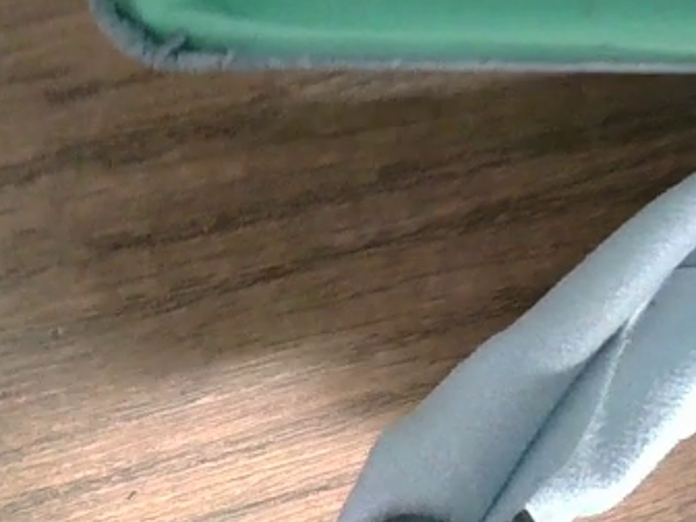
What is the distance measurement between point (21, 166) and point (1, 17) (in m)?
0.019

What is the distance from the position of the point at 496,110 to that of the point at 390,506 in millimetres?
62

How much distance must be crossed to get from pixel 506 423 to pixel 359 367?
0.045m

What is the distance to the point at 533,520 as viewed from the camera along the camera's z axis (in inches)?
3.38

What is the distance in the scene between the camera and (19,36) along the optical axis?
108mm

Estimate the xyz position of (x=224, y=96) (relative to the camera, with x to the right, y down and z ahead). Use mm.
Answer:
(-16, -22, 113)

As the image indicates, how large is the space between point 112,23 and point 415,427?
5.6 cm

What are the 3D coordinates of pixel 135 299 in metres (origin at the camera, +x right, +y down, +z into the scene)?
(-0.029, 0.005, 0.119)

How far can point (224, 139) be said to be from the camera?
115 mm

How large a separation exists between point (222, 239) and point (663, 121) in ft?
0.231

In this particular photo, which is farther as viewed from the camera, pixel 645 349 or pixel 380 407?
pixel 380 407

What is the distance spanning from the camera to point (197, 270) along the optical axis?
0.392ft

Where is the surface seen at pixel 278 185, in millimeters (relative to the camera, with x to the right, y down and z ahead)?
(-10, -11, 118)

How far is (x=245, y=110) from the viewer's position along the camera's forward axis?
0.374 feet

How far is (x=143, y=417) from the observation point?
0.125m

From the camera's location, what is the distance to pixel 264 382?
0.126 metres

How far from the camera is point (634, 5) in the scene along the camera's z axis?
11.5cm

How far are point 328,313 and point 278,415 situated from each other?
1.8 cm

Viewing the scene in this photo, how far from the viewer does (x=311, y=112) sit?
11.6 cm

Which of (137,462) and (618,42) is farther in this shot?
(137,462)
